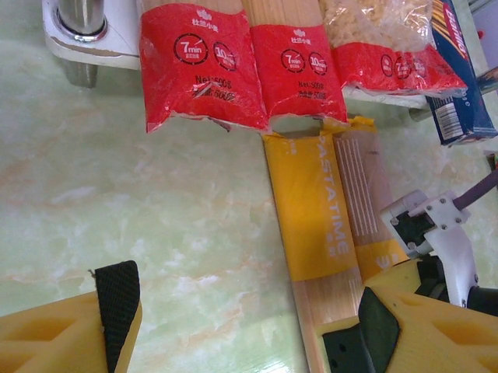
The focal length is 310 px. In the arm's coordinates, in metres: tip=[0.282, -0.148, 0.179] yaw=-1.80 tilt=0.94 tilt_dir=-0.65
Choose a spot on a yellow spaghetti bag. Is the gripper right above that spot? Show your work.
Yellow spaghetti bag: at (315, 229)
Going straight down, the gripper lands at: (147, 283)
Error right in the picture ≈ 0.144 m
Error up in the picture ≈ 0.051 m
Picture right, in the arm's axes = (cos(yaw), sin(yaw)) = (cos(-1.80), sin(-1.80)) = (-0.227, -0.974)
Picture up, in the arm's axes = (-sin(yaw), cos(yaw)) = (0.974, -0.227)
Move = error right × picture right + error up × picture up = 0.144 × (-0.227, -0.974) + 0.051 × (0.974, -0.227) = (0.017, -0.152) m
Target = tip + move = (0.282, -0.148) + (0.017, -0.152) = (0.299, -0.300) m
Length of the move = √(0.017² + (-0.152)²) = 0.153 m
Lined up (within 0.02 m)? 0.153 ≥ 0.02, so no
